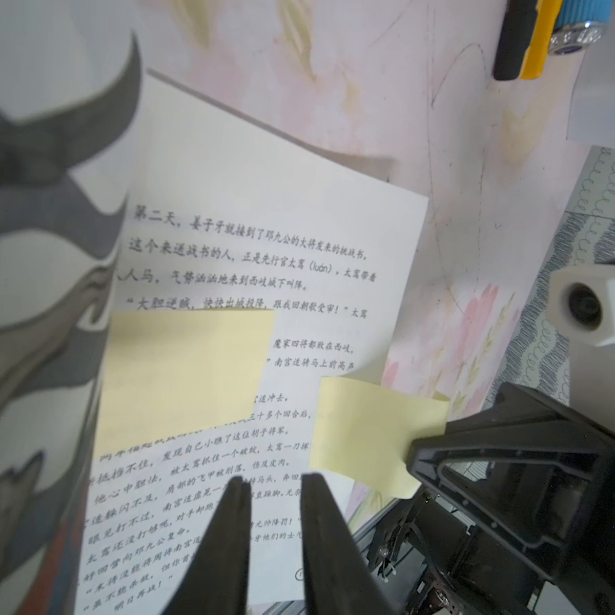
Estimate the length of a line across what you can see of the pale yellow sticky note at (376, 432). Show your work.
Real span ≈ 5.4 cm
Opposite edges: (364, 485), (387, 388)
Apparent span = √((387 − 364)² + (485 − 388)²) = 100 px
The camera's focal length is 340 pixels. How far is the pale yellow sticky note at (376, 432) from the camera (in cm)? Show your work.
Depth = focal length × real span / apparent span = 340 × 5.4 / 100 = 18.4 cm
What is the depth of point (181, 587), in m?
0.060
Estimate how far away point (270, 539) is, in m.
0.218
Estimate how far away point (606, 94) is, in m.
0.338
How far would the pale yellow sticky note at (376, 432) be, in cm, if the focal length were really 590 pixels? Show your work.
Depth = focal length × real span / apparent span = 590 × 5.4 / 100 = 31.9 cm
